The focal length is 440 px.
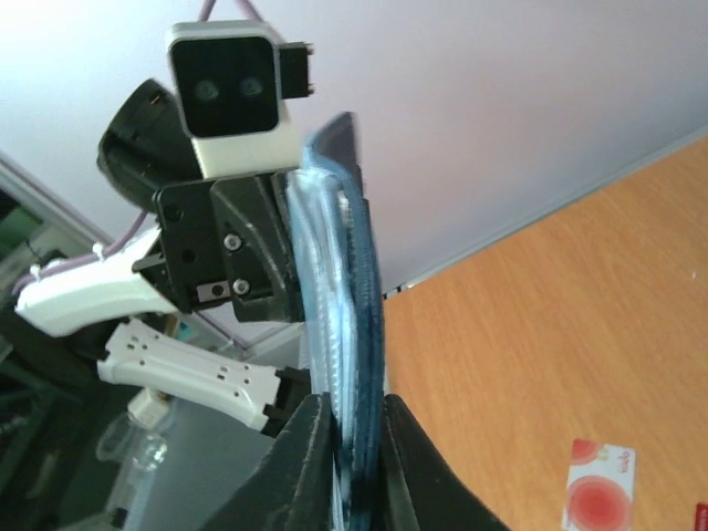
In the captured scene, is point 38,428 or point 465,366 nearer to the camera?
point 465,366

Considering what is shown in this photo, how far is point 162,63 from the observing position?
22.32 inches

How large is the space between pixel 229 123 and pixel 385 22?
0.45m

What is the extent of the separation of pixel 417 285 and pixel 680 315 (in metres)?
0.36

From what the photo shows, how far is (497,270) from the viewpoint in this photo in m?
0.65

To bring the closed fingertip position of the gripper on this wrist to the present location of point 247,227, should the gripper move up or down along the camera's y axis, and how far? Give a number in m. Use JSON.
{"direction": "up", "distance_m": 0.047}

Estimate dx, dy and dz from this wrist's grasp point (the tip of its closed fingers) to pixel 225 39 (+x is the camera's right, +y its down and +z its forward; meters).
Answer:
(-0.050, -0.122, 0.074)

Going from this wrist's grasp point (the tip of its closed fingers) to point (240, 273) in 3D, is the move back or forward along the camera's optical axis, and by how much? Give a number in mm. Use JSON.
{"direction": "forward", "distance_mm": 101}

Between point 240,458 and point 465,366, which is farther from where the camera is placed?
point 240,458

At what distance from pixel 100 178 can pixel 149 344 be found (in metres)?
0.33

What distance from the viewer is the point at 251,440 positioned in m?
0.71

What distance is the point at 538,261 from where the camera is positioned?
0.61 m

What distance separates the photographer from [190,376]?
48.5 centimetres

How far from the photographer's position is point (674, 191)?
21.96 inches

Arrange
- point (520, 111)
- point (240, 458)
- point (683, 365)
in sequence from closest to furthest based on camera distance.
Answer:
point (683, 365), point (520, 111), point (240, 458)

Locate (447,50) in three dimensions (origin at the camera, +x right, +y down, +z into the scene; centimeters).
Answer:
(12.9, -28.3, 57.8)

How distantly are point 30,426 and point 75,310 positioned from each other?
3.61m

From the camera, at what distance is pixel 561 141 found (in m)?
0.66

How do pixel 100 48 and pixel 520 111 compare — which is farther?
pixel 520 111

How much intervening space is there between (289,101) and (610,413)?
0.55 meters

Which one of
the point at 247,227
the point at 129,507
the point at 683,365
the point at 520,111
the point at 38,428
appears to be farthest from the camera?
the point at 38,428

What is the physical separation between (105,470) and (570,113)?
2.93 meters

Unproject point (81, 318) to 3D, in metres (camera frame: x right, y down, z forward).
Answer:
(-0.255, 0.053, 0.408)

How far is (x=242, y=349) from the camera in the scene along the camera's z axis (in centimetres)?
90.1

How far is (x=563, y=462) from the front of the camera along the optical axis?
1.408 ft

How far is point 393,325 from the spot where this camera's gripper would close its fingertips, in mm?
614

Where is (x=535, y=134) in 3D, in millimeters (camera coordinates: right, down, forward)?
(280, -194, 655)
